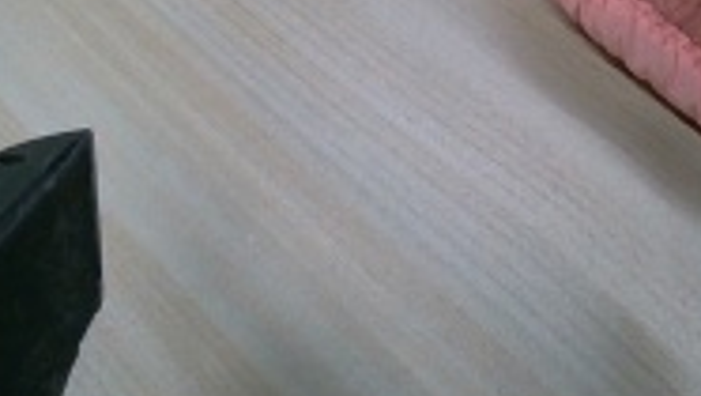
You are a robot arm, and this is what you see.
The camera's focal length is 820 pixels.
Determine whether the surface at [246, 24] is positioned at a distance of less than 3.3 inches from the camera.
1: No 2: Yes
1
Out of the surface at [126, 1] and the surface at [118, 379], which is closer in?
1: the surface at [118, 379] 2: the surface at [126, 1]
1
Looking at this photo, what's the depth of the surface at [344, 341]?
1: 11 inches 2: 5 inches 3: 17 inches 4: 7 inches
2
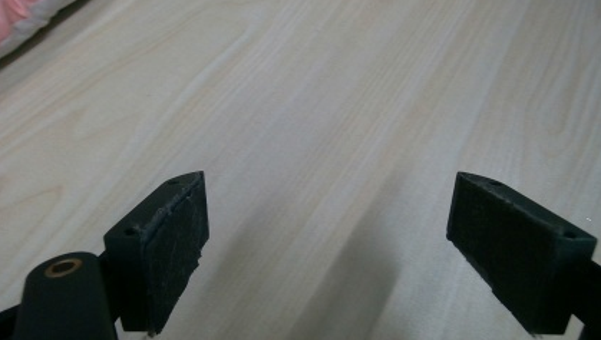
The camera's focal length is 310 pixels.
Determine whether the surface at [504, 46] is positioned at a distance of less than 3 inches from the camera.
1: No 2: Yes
1
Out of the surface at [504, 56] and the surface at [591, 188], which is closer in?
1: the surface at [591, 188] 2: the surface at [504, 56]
1
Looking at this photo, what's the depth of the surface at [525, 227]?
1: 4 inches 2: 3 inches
2
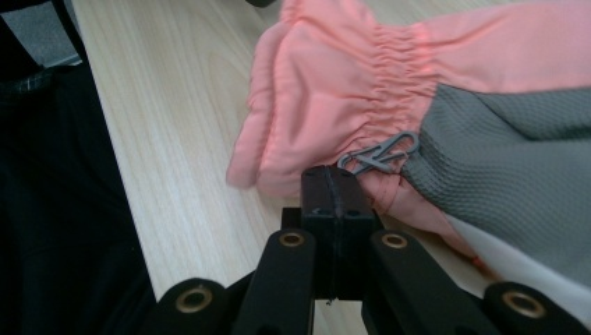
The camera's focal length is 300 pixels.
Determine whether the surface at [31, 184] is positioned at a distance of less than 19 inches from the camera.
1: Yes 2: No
1
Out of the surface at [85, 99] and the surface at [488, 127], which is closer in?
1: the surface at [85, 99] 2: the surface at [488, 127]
2
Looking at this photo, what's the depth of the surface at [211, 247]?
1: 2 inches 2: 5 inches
2
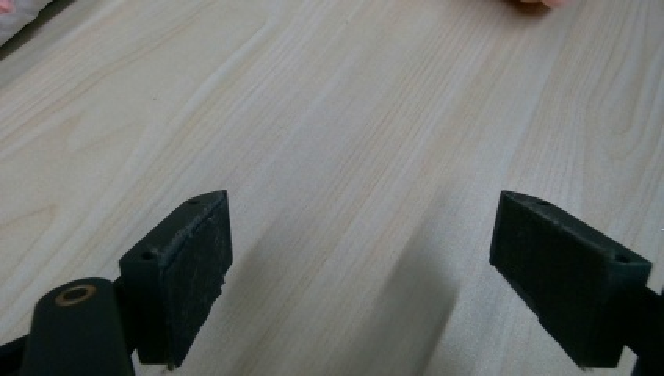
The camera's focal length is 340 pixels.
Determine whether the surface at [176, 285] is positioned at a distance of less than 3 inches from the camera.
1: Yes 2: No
1
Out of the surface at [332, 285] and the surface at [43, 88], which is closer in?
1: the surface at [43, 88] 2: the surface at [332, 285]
2
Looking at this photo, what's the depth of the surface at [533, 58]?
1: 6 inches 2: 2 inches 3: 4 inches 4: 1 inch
1
